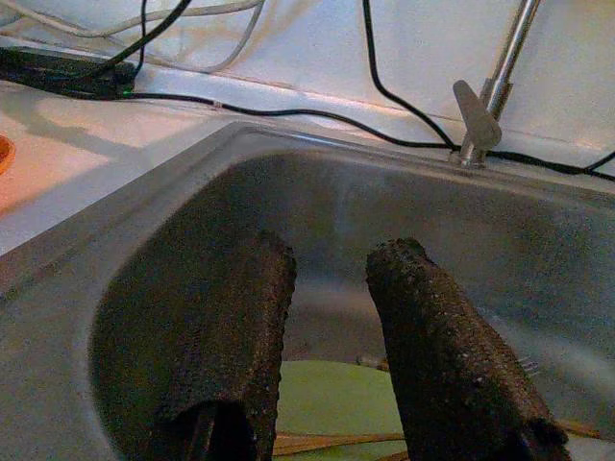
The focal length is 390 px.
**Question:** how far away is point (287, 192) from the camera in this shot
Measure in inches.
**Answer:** 15

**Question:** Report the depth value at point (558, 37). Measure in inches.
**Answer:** 16

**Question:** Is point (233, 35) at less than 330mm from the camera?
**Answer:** no

